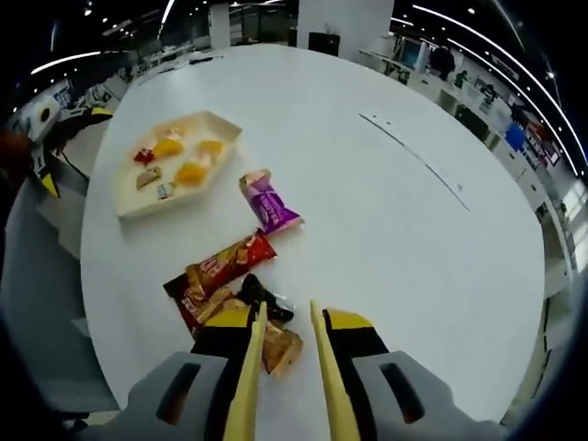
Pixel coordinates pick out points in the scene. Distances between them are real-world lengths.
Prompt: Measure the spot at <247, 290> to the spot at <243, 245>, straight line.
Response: 1.6 inches or so.

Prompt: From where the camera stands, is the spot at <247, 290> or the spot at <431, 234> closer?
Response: Pretty sure it's the spot at <247, 290>.

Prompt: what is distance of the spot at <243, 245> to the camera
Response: It's roughly 6.7 inches from the lens.

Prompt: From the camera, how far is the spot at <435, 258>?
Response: The camera is 7.3 inches from the spot at <435, 258>.

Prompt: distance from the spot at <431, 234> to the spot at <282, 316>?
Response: I get 8.1 inches.

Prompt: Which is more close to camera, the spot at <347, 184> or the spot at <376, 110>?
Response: Pretty sure it's the spot at <347, 184>.

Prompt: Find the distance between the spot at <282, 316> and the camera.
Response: The spot at <282, 316> sits about 5.8 inches away.

